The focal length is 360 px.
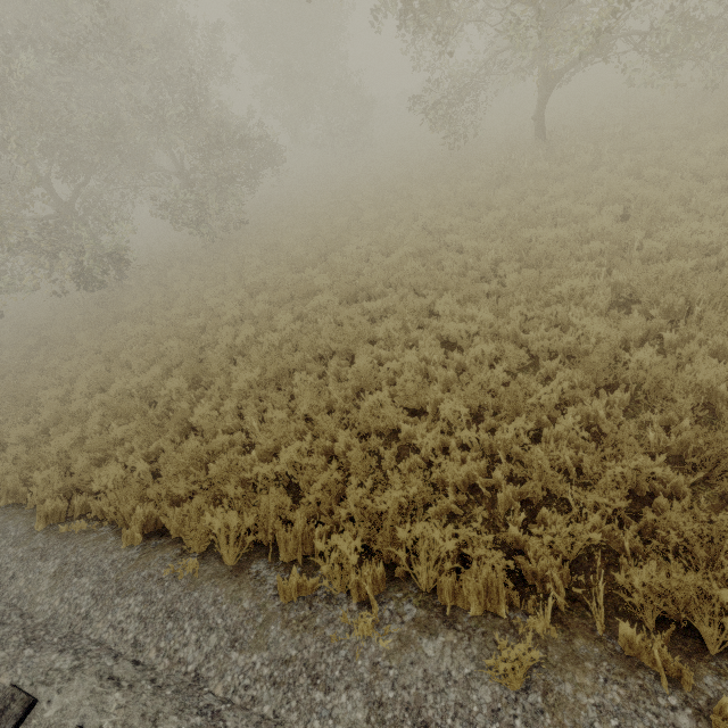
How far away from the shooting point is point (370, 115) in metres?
31.5

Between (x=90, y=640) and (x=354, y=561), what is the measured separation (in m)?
3.30

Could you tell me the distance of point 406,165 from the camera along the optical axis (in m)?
20.5

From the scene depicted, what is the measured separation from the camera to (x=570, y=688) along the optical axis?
2.74m

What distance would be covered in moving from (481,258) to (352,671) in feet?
26.8

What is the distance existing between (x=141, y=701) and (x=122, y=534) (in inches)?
113

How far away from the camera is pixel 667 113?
12172 mm

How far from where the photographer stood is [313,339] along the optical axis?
329 inches

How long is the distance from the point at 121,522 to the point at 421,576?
507 centimetres

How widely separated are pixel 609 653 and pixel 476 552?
3.96ft

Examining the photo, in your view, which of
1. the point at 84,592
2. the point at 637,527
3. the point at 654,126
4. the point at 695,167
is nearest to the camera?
the point at 637,527

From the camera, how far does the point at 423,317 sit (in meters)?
8.25

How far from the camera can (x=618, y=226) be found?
7.62m

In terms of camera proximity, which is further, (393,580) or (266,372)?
(266,372)

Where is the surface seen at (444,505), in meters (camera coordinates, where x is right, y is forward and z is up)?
(0.99, 4.50, -1.75)

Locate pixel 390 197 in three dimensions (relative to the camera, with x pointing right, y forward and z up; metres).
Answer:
(1.16, 15.84, 7.25)

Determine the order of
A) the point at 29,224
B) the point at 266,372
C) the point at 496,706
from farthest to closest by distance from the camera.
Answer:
the point at 29,224, the point at 266,372, the point at 496,706

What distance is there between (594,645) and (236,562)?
12.7 ft

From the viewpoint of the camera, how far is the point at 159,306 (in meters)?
13.7

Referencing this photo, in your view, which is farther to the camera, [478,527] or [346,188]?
[346,188]

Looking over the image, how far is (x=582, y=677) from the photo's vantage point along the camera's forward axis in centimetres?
278

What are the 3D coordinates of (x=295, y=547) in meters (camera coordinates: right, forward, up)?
(-0.86, 4.57, -2.30)

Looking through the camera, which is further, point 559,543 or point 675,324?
point 675,324
